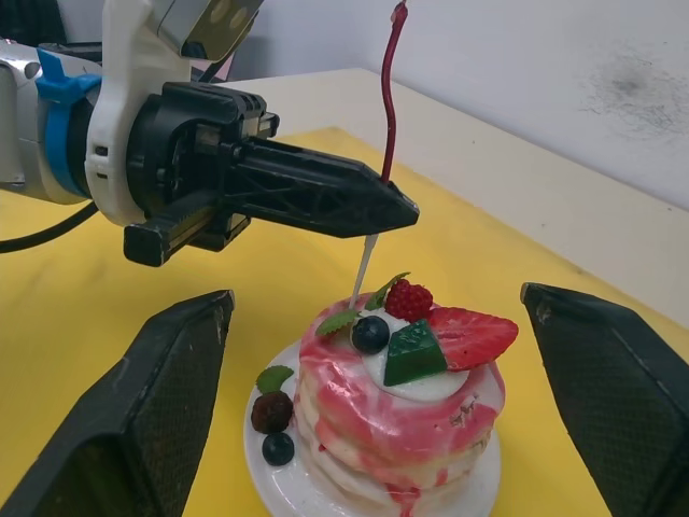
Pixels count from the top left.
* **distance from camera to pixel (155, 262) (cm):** 12.4
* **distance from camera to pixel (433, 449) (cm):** 14.2
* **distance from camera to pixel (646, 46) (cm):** 52.2
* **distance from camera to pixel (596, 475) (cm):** 7.4
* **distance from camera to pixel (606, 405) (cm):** 7.1
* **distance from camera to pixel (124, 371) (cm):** 6.5
